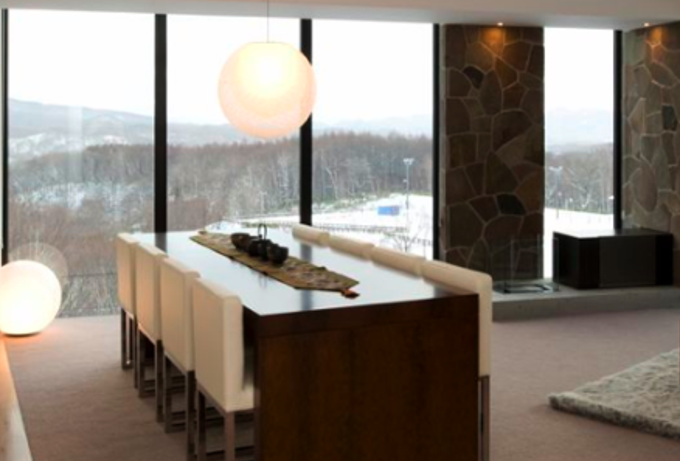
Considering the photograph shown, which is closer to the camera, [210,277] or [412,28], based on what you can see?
[210,277]

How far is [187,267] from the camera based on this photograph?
4119mm

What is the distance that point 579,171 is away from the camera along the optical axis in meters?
8.39

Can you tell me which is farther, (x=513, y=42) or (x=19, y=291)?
(x=513, y=42)

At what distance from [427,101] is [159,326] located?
412 cm

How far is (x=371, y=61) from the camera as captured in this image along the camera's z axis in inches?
309

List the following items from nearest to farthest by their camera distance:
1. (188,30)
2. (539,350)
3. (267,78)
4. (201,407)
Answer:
1. (201,407)
2. (267,78)
3. (539,350)
4. (188,30)

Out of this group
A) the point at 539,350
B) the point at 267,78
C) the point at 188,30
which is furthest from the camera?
the point at 188,30

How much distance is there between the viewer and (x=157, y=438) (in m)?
4.28

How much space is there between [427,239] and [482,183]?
2.22ft

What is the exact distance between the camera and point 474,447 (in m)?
3.64

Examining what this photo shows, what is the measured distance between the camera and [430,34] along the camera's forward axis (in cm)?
793

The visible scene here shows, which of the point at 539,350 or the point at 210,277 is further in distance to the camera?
the point at 539,350

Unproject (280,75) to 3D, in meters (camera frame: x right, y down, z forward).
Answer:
(-0.31, -0.80, 4.89)

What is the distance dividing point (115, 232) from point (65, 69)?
1.30 metres

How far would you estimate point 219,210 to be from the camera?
25.0ft

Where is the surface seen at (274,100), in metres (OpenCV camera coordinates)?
(-0.34, -0.68, 4.91)

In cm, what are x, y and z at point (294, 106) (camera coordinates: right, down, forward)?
(-24, -65, 496)

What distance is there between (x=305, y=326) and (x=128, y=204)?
4.39m

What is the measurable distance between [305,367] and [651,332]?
3.91 m

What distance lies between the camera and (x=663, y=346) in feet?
19.7

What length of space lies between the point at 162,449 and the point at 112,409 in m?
0.73

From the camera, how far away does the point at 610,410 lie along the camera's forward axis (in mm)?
4406
